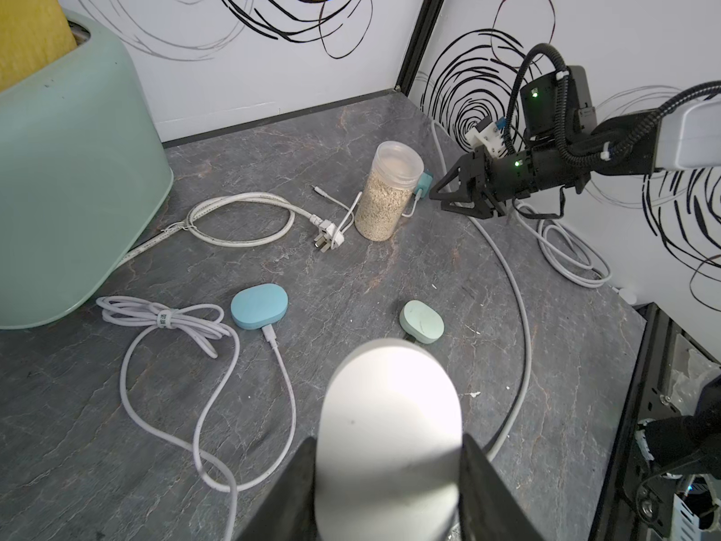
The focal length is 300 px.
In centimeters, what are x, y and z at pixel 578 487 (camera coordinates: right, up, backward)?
(27.0, -25.0, -34.9)

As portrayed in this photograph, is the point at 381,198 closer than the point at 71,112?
No

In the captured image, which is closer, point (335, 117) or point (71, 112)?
point (71, 112)

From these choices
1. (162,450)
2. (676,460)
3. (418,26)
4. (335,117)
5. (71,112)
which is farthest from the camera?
(418,26)

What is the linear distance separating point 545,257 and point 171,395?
60.8cm

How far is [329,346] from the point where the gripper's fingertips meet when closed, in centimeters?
27.6

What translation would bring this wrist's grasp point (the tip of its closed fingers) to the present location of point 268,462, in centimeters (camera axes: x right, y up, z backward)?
(-9.4, -11.9, -19.9)

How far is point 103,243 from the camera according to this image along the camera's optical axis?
311 millimetres

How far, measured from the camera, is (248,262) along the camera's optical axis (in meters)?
0.395

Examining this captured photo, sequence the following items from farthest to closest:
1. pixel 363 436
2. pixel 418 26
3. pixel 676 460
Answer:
1. pixel 418 26
2. pixel 676 460
3. pixel 363 436

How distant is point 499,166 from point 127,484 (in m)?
0.509

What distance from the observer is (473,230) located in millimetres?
539

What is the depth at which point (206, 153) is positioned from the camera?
0.467m

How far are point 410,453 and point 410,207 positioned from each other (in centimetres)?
47.7

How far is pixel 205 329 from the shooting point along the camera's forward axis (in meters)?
0.313

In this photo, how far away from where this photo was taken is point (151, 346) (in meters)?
0.321

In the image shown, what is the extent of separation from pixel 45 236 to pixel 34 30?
14.5cm

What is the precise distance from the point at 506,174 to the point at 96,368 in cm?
50.2

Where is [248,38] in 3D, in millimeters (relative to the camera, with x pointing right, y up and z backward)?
(-163, 323, -469)

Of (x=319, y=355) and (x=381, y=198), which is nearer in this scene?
(x=319, y=355)

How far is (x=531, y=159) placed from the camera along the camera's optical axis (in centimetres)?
38.3

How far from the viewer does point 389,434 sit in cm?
8.0

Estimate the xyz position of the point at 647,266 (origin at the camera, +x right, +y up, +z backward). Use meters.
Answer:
(0.570, 0.008, -0.552)

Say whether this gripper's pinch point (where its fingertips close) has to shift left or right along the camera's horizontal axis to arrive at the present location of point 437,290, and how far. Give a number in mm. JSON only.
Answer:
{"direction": "right", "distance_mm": 109}

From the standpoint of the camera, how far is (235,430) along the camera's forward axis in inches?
11.86

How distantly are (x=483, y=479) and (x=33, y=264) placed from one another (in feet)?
1.110

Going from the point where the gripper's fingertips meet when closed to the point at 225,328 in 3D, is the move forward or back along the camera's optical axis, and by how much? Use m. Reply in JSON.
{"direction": "forward", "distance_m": 0.231}
